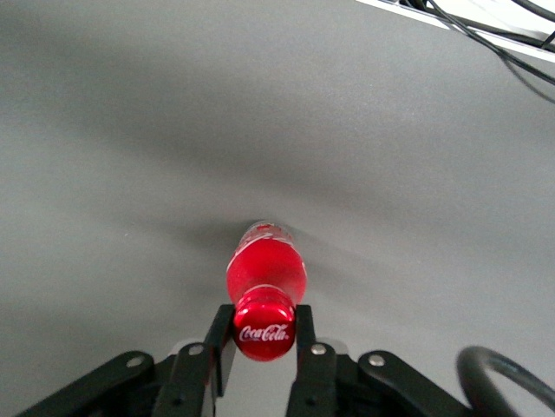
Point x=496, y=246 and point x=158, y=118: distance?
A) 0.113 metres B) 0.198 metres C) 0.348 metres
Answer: C)
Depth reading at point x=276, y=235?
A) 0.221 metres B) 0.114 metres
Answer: A)
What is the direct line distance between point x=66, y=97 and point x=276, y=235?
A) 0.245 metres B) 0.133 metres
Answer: A)
